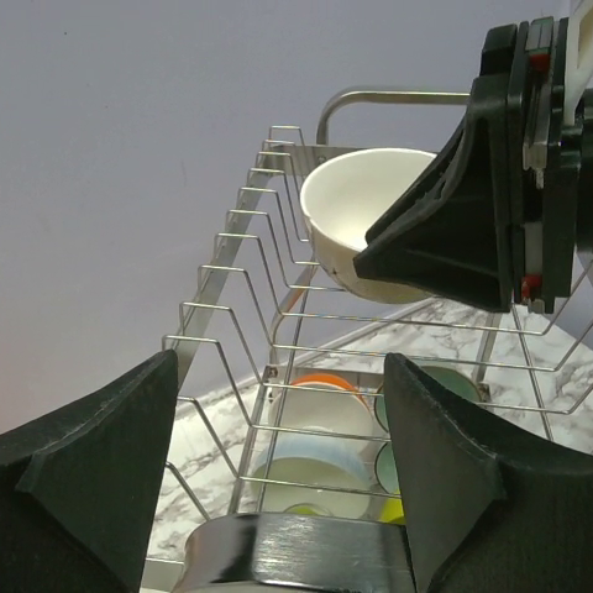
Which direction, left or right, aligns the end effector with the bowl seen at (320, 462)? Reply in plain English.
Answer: Relative to my fingers, the bowl seen at (320, 462) is on my right.
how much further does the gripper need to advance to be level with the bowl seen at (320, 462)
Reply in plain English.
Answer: Moving straight along its axis, the tool tip reaches the level of the bowl seen at (320, 462) after 3.7 inches.
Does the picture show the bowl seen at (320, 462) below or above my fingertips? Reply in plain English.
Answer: The bowl seen at (320, 462) appears below the fingertips in the picture.
